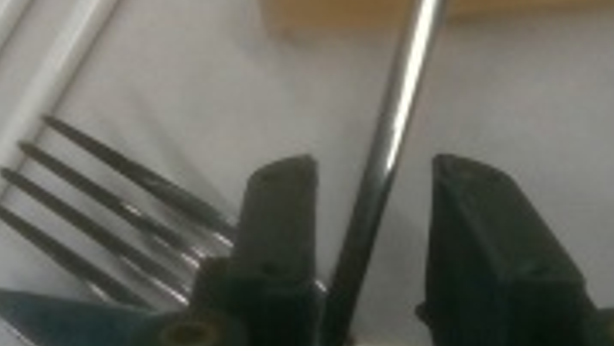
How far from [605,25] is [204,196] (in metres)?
0.08

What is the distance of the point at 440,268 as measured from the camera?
9.3cm

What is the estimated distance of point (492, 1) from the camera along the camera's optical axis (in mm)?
123

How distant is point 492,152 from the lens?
0.417ft

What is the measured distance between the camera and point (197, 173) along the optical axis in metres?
0.13

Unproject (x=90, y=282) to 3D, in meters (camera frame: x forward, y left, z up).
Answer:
(0.131, 0.038, -0.019)

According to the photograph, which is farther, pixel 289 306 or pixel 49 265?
pixel 49 265

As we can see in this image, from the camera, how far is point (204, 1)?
142mm

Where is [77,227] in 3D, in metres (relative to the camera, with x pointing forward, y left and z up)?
(0.134, 0.041, -0.010)

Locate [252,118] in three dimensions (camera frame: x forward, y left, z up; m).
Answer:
(0.135, 0.010, 0.010)

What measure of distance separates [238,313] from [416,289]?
57 millimetres

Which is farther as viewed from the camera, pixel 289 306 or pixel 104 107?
pixel 104 107

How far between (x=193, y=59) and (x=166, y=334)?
0.08 meters

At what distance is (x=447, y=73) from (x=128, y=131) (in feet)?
0.19

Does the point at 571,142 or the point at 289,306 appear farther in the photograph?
the point at 571,142

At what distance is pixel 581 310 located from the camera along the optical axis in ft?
0.24

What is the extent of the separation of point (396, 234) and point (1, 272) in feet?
0.23

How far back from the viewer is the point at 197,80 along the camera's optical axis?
0.14 metres

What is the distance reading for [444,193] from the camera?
0.298 ft

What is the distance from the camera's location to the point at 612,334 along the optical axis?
6.9cm
